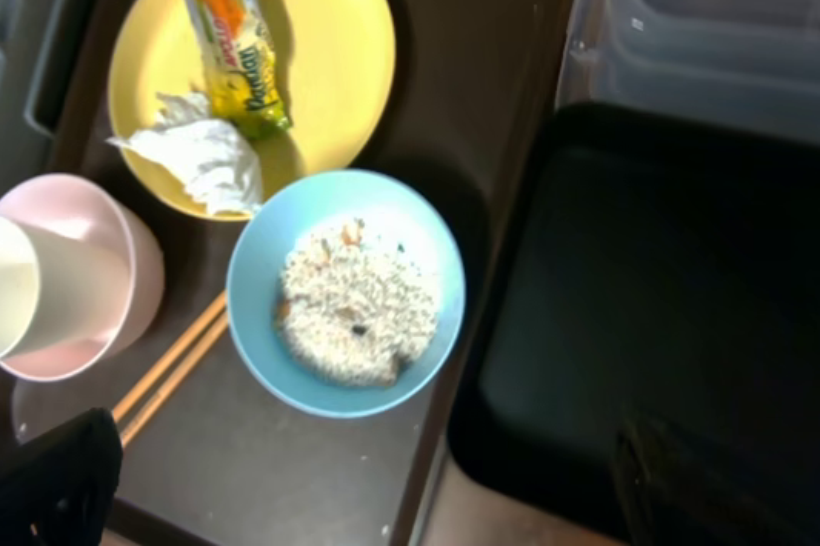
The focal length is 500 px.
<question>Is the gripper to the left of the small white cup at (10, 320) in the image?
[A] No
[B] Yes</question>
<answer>[A]</answer>
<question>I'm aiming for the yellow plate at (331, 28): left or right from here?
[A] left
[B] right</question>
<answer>[A]</answer>
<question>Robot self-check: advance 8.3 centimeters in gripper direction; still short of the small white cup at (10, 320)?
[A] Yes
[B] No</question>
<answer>[A]</answer>
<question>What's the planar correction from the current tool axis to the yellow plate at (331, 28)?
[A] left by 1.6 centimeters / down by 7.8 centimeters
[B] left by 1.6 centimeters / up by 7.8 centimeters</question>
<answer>[B]</answer>
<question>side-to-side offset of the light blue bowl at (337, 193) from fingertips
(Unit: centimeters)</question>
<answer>Left by 1.1 centimeters.</answer>
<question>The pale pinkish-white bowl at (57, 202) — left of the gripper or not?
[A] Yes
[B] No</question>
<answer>[A]</answer>
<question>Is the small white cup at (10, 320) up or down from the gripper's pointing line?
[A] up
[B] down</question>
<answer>[B]</answer>
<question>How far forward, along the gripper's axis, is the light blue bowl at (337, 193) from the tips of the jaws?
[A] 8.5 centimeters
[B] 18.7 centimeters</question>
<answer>[B]</answer>
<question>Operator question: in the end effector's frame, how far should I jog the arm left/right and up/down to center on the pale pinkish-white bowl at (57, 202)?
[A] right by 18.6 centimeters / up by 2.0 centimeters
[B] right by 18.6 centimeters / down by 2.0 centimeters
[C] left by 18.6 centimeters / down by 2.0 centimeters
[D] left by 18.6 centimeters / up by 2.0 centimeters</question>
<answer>[C]</answer>
